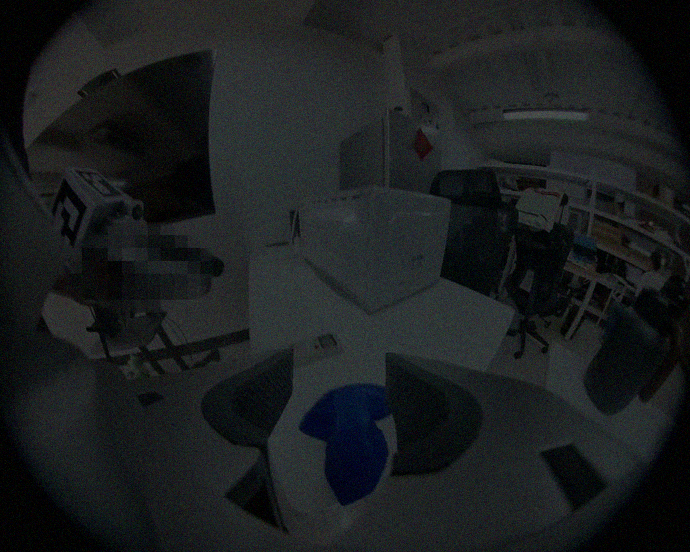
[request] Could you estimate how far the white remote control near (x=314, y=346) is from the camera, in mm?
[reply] around 250 millimeters
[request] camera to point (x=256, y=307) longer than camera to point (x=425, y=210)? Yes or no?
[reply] yes
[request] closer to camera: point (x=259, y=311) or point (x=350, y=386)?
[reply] point (x=350, y=386)
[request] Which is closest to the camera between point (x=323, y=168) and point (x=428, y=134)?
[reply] point (x=428, y=134)
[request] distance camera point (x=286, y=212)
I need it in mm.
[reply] around 1058 millimeters
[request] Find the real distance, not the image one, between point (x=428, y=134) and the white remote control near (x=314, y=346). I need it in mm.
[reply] around 1216 millimeters
